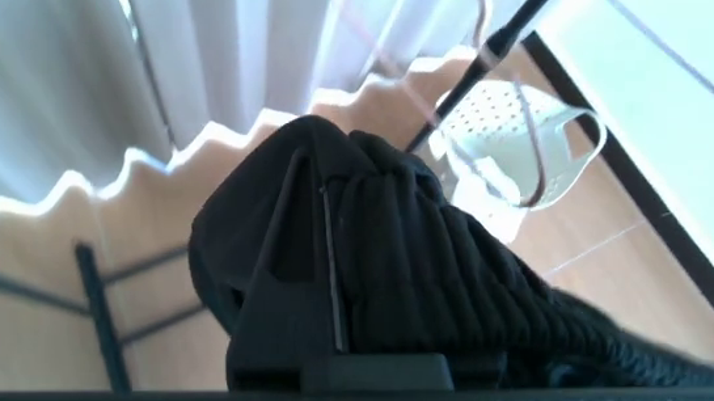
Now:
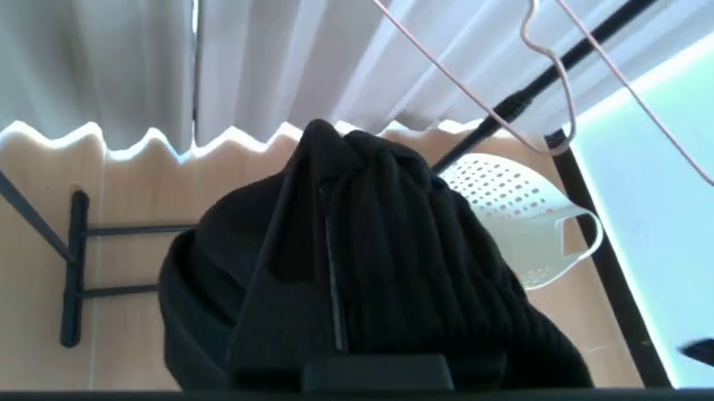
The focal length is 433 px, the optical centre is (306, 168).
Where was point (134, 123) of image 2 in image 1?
[110, 153]
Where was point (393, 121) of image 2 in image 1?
[369, 74]
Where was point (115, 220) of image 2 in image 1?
[125, 258]
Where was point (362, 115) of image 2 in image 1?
[337, 78]
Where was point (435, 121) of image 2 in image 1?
[412, 61]
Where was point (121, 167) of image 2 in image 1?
[112, 202]
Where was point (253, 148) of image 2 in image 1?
[236, 145]
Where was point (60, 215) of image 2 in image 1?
[70, 274]
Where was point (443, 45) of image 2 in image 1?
out of view
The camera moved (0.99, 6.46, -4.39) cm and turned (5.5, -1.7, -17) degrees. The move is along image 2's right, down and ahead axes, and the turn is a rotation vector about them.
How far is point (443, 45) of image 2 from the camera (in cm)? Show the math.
In image 1: out of view, so can't triangulate
Estimated depth ≈ 109.9 cm
